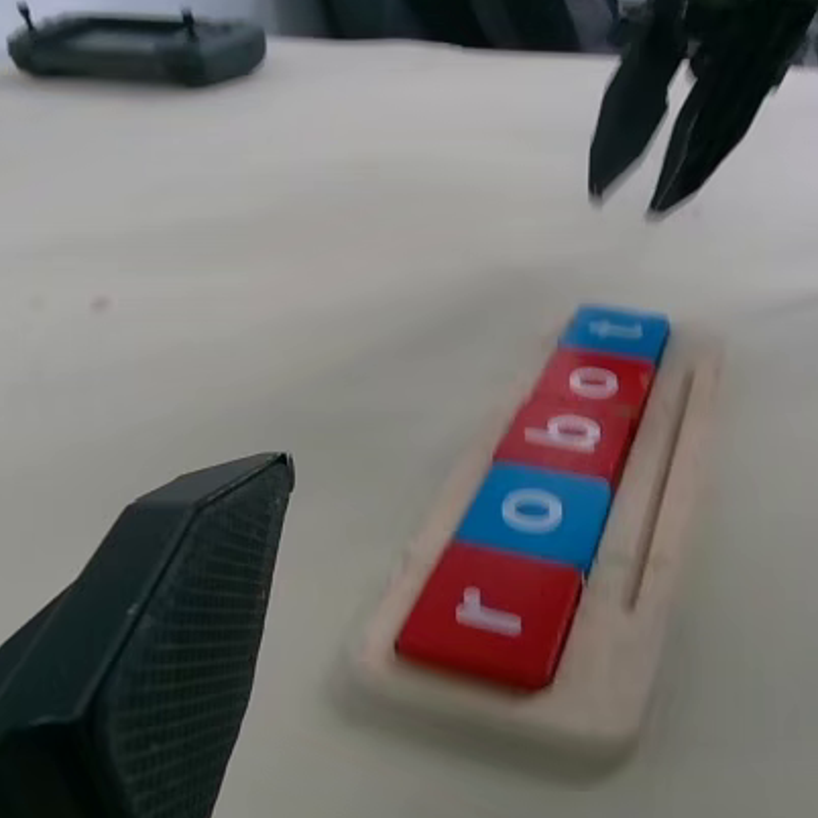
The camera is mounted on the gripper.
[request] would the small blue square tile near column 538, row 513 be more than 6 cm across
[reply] no
